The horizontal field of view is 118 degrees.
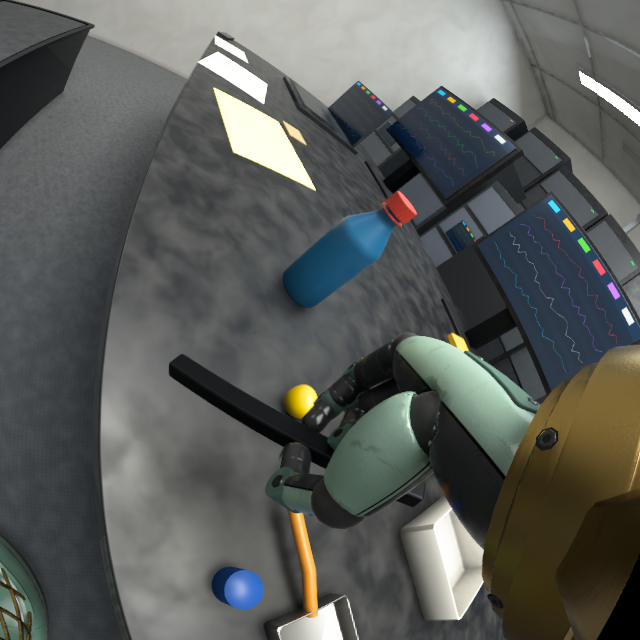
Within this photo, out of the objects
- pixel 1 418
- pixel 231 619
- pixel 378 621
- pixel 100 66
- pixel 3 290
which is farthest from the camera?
pixel 100 66

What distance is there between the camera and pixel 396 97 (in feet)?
9.08

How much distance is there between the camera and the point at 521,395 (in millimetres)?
61

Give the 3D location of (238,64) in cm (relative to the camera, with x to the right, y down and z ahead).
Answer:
(-28.0, -87.7, 79.0)

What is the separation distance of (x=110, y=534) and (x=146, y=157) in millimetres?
1758

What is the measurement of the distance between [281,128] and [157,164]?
0.47m

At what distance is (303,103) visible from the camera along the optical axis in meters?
0.94

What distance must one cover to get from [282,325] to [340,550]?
223mm

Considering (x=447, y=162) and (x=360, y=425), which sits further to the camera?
(x=447, y=162)

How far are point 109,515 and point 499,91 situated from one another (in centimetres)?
457.6

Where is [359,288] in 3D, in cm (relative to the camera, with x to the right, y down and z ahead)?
(6.3, -5.0, 49.1)

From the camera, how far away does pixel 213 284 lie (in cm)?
27.4

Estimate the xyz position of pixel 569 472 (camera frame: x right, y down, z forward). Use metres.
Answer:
(0.032, 0.020, 0.028)

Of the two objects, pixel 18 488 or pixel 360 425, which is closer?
pixel 360 425

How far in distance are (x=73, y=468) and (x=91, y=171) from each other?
121.2cm

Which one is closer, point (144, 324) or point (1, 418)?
point (144, 324)

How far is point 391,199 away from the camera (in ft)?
0.91

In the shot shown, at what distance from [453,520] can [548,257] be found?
0.71m

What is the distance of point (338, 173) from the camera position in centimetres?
78.1

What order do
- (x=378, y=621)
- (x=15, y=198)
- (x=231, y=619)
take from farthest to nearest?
(x=15, y=198) → (x=378, y=621) → (x=231, y=619)

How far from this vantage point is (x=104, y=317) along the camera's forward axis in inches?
8.18

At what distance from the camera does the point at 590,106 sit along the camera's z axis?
1.83m

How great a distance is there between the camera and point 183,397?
0.656 feet
